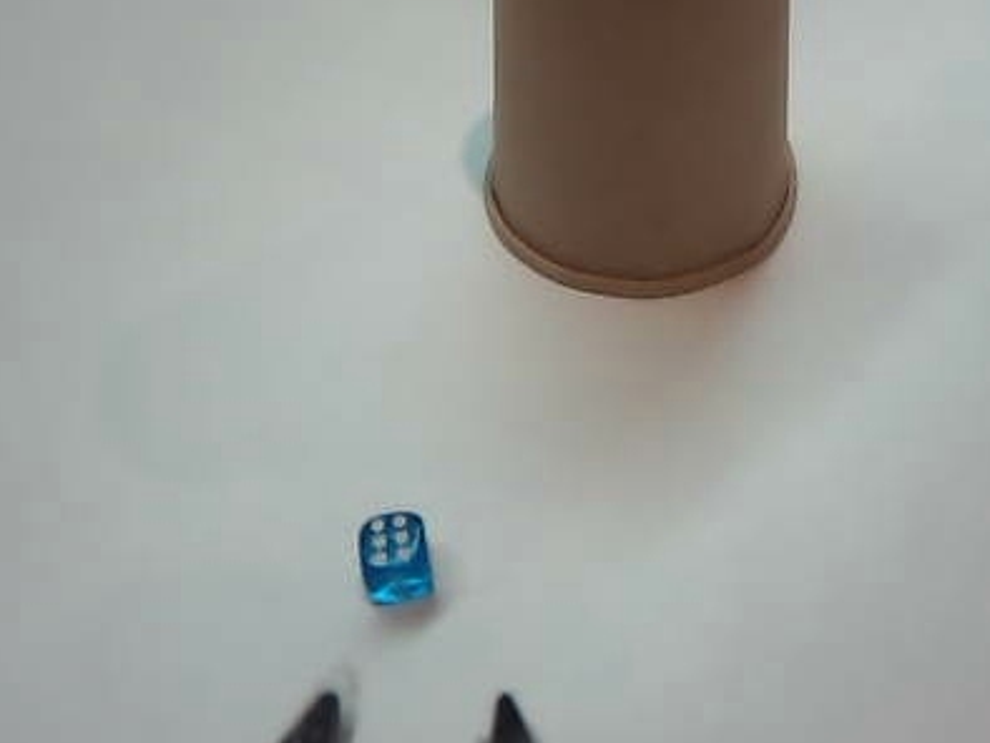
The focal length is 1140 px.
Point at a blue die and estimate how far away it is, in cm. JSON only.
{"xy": [393, 550], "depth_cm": 19.5}
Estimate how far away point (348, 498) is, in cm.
21.6
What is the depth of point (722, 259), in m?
0.245
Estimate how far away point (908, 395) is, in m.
0.223
